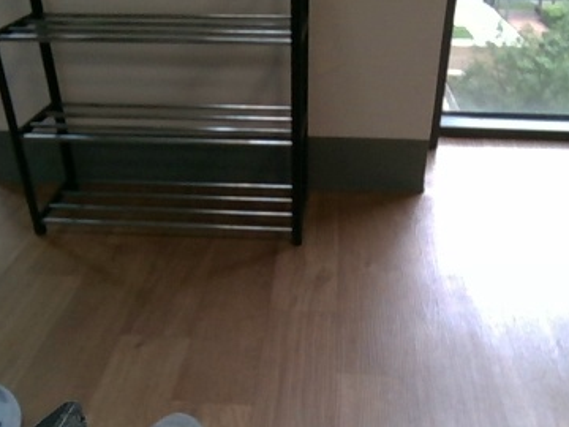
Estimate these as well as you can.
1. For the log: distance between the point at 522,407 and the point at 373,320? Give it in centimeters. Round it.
25 cm
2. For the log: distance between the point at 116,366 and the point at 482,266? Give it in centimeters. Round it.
62 cm
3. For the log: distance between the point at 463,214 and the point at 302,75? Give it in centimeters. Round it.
45 cm
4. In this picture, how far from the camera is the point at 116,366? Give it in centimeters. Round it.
84 cm
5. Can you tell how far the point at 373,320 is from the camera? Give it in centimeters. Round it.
93 cm
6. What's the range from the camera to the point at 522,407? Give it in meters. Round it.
0.77 m
